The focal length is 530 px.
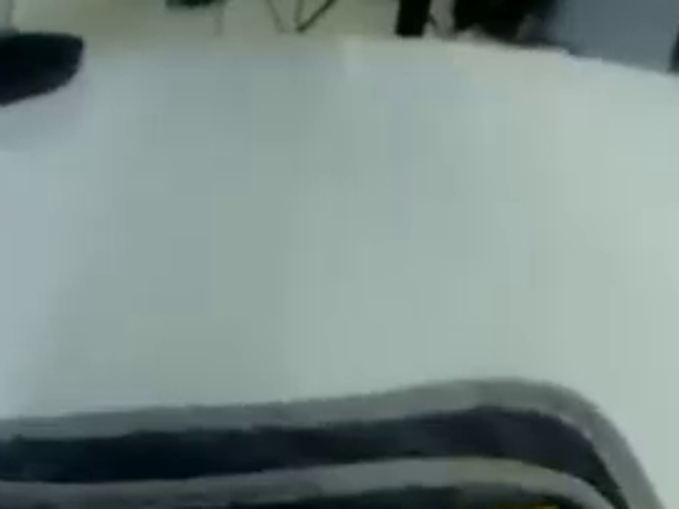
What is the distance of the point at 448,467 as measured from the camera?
0.370 ft

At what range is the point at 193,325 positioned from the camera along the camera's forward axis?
0.524 ft

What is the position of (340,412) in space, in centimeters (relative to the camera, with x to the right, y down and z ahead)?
(-0.1, 4.0, 13.3)

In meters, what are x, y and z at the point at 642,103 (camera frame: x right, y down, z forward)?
(0.206, -0.112, 0.319)

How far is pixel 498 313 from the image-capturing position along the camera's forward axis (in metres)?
0.164

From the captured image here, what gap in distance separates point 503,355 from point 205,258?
0.105 m

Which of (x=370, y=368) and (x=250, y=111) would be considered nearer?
(x=370, y=368)

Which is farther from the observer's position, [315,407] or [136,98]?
[136,98]

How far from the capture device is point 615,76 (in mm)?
356

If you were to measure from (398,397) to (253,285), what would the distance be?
0.207 ft

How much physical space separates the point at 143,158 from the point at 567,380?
0.199 m

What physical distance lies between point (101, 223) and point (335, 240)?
97 mm

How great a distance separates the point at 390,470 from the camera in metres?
0.114

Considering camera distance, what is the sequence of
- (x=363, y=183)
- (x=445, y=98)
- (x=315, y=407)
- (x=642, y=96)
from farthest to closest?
(x=642, y=96)
(x=445, y=98)
(x=363, y=183)
(x=315, y=407)

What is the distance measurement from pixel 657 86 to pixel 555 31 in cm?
217.2

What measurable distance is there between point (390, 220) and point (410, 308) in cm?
4.5

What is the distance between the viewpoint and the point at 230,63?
0.314m

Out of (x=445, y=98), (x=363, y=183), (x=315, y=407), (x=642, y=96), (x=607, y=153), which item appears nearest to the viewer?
(x=315, y=407)

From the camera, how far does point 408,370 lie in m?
0.147

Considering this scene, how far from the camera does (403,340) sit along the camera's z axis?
0.511 ft

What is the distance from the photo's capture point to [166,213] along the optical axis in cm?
20.1

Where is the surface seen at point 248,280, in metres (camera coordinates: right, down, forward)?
(-0.031, 0.008, 0.174)

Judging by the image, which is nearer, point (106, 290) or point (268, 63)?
point (106, 290)
